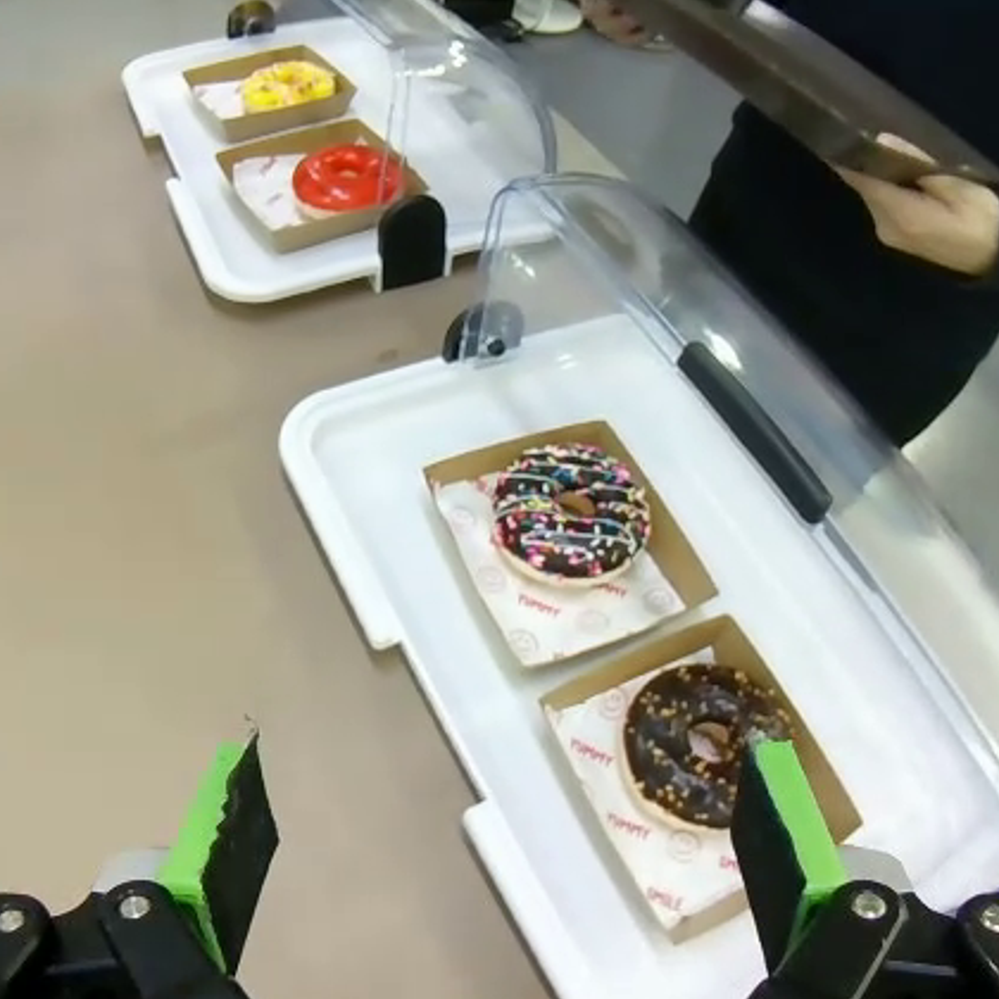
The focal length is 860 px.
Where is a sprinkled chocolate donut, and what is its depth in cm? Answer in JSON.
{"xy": [569, 505], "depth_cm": 50.0}
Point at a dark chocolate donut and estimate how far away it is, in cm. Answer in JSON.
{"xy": [712, 700], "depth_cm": 44.1}
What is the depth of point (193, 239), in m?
0.616
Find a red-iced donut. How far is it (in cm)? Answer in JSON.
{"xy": [336, 181], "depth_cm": 66.3}
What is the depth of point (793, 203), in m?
0.684
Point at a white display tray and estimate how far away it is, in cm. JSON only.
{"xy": [357, 443], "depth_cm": 53.8}
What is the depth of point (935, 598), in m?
0.308
